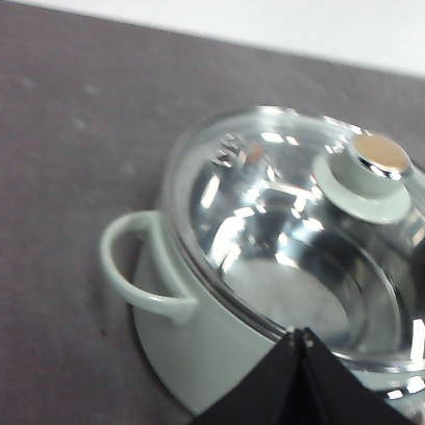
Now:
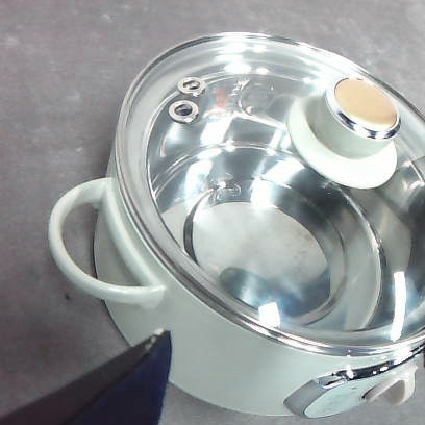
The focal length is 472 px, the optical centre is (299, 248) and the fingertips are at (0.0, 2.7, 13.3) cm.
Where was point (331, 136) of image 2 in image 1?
[352, 180]
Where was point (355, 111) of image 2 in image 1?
[372, 156]
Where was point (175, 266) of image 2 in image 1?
[210, 281]
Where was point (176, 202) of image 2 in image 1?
[211, 250]
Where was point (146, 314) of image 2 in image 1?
[176, 332]
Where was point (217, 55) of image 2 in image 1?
[254, 126]
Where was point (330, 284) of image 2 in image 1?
[350, 331]
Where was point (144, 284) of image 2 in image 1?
[178, 297]
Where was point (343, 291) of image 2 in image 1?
[364, 334]
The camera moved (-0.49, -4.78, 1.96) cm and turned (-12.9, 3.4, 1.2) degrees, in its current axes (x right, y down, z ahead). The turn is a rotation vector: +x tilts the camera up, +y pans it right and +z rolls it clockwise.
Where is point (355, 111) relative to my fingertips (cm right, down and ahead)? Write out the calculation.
Match in image 1: (372, 156)
Lens distortion: small
Without the rotation = (372, 156) rotated by (12.9, -3.4, -1.2) degrees = (345, 38)
Disparity in y = 38 - 111 = -73 px
Pixels from centre = 38 - 248 = -210 px
Depth = (focal length · move down - pixels from centre · move ahead) / disparity = (472 · (-4.78) - (-210) · 1.96) / (-73) = (-2256.16 - (-411.6)) / (-73) = -1844.56 / (-73) = 25.3 cm
Right of the camera = (x - centre x) · depth / focal length = (355 - 299) · 25.3 / 472 = 3.0 cm
Down from the camera = (y - centre y) · depth / focal length = (111 - 248) · 25.3 / 472 = -7.3 cm
From the fingertips = (right, down, depth) - fingertips = (3.0, -7.3, 25.3) - (0.0, 2.7, 13.3) = (3.0, -10.0, 12.0) cm
Is that point where the fingertips would close? no
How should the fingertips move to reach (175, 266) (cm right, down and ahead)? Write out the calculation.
Match in image 1: (210, 281)
Lens distortion: small
Without the rotation = (210, 281) rotated by (12.9, -3.4, -1.2) degrees = (179, 176)
Disparity in y = 176 - 266 = -90 px
Pixels from centre = 176 - 248 = -72 px
Depth = (focal length · move down - pixels from centre · move ahead) / disparity = (472 · (-4.78) - (-72) · 1.96) / (-90) = (-2256.16 - (-141.12)) / (-90) = -2115.04 / (-90) = 23.5 cm
Right of the camera = (x - centre x) · depth / focal length = (175 - 299) · 23.5 / 472 = -6.2 cm
Down from the camera = (y - centre y) · depth / focal length = (266 - 248) · 23.5 / 472 = 0.9 cm
From the fingertips = (right, down, depth) - fingertips = (-6.2, 0.9, 23.5) - (0.0, 2.7, 13.3) = (-6.2, -1.8, 10.2) cm
Is that point where the fingertips would close? no
